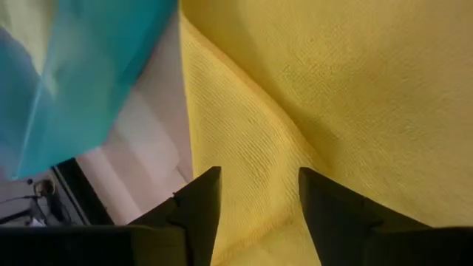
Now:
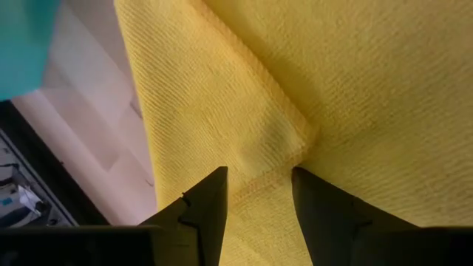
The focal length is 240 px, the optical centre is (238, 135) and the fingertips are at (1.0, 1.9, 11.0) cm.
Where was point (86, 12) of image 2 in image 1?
[151, 96]
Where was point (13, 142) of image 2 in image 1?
[71, 189]
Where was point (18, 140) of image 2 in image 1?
[75, 190]
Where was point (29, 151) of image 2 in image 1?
[82, 198]
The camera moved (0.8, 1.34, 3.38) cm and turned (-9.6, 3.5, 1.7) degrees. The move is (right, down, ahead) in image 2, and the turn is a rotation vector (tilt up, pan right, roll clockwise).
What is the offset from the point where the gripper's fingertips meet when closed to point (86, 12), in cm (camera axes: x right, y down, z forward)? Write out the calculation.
In image 1: (151, 96)
Lens distortion: small
Corrected for the turn = (151, 96) rotated by (9.6, -3.5, -1.7) degrees = (128, 55)
Disparity in y = 55 - 12 = 43 px
Pixels from centre = 55 - 135 = -80 px
Depth = (focal length × move down - pixels from centre × move ahead) / disparity = (240 × 1.34 - (-80) × 3.38) / 43 = (321.6 - (-270.4)) / 43 = 592 / 43 = 13.8 cm
Right of the camera ≈ -8.9 cm
Down from the camera ≈ -7.1 cm
From the fingertips = (right, down, depth) - fingertips = (-8.9, -7.1, 13.8) - (1.0, 1.9, 11.0) = (-9.9, -9.0, 2.8) cm
Is that point where the fingertips would close? no
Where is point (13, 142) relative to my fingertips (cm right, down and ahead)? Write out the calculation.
In image 1: (71, 189)
Lens distortion: small
Corrected for the turn = (71, 189) rotated by (9.6, -3.5, -1.7) degrees = (54, 155)
Disparity in x = 54 - 13 = 41 px
Pixels from centre = 54 - 238 = -184 px
Depth = (focal length × move right - pixels from centre × move ahead) / disparity = (240 × 0.8 - (-184) × 3.38) / 41 = (192 - (-621.92)) / 41 = 813.92 / 41 = 19.9 cm
Right of the camera ≈ -18.9 cm
Down from the camera ≈ 0.6 cm
From the fingertips = (right, down, depth) - fingertips = (-18.9, 0.6, 19.9) - (1.0, 1.9, 11.0) = (-19.9, -1.3, 8.9) cm
Is that point where the fingertips would close? no
